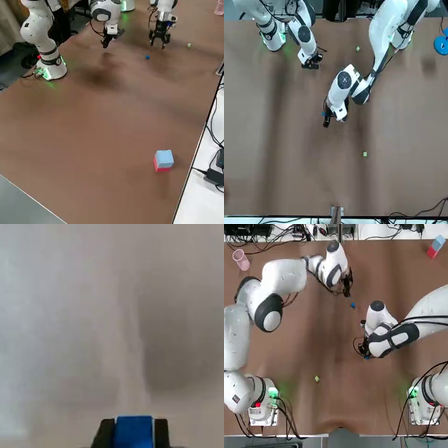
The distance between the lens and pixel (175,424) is 19.7 centimetres.
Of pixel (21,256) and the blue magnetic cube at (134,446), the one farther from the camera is pixel (21,256).
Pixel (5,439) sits 21.9 centimetres from the camera.
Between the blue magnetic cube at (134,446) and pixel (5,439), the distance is 12.2 centimetres.
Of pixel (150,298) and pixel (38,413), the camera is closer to pixel (150,298).
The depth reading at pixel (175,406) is 19.1 centimetres.
